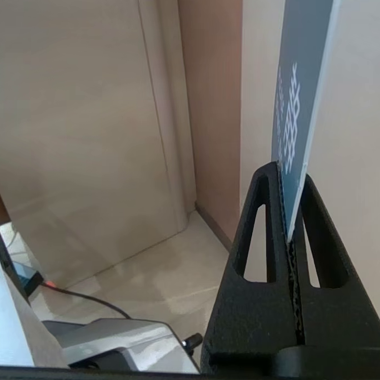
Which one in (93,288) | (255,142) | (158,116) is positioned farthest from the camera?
(93,288)

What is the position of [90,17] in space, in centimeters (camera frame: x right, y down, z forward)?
(-18.4, -32.5, 71.1)

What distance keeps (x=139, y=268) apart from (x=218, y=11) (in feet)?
2.45

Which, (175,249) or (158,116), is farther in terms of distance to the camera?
(175,249)

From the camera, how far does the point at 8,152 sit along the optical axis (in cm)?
78.6

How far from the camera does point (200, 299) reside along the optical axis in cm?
101.7

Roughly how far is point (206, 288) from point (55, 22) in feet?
2.44

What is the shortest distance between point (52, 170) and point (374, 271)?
2.299 feet

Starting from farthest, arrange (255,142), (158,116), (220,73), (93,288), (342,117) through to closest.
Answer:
(93,288) > (158,116) > (220,73) > (255,142) > (342,117)

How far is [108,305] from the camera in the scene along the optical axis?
40.89 inches

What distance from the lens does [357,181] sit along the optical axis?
1.495 ft

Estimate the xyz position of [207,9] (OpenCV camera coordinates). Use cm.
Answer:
(3.8, -36.2, 72.2)

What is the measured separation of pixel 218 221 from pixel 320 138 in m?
0.68

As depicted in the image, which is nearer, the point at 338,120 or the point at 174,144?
the point at 338,120

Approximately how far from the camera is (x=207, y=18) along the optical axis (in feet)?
2.41

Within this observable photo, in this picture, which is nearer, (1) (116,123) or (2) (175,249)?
(1) (116,123)

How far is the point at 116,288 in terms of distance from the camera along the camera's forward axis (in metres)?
1.07

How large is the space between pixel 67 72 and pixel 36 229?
0.39 meters

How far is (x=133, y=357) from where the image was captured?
700mm

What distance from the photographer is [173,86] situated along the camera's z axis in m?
0.95

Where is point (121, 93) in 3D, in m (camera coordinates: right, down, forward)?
(-0.149, -0.214, 0.830)

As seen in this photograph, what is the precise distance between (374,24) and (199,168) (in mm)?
793

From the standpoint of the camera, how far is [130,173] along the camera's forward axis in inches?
38.24
